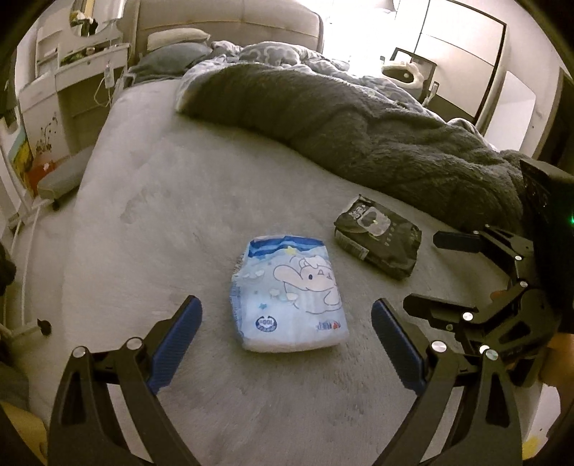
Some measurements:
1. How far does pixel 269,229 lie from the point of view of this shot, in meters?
Depth: 0.167 m.
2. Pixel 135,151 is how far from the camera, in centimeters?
22.6 cm.
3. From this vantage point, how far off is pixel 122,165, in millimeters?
That's 205 mm.
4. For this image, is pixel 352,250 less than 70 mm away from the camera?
No.
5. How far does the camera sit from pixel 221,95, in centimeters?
Somewhere near 24.2 cm.
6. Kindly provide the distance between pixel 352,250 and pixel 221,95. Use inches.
About 10.0 in.
